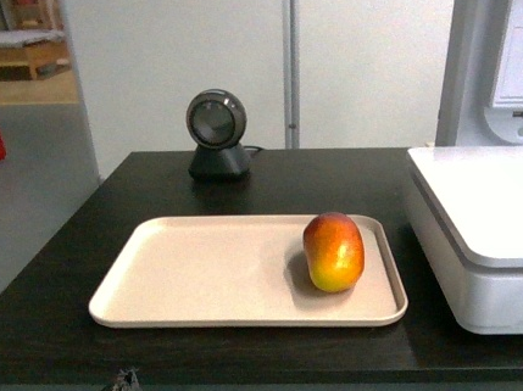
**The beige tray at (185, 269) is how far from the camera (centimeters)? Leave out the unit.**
54

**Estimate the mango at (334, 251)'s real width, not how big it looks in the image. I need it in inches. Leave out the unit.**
2

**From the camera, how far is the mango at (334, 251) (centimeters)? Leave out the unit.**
47

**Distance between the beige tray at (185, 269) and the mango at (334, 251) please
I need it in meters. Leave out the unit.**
0.17

